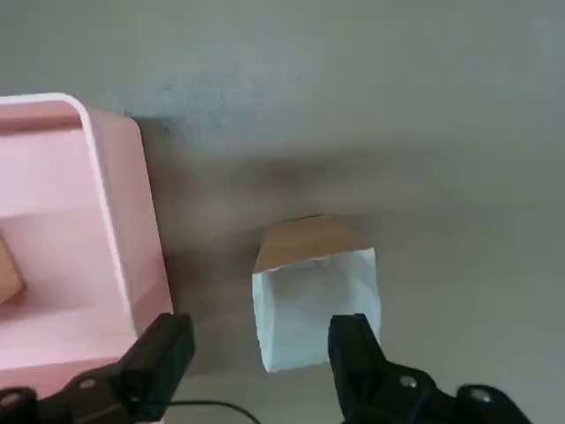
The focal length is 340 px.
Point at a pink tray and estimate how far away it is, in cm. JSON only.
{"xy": [79, 233], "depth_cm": 29.4}
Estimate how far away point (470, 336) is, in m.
0.35
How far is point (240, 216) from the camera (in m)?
0.30
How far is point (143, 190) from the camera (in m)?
0.27
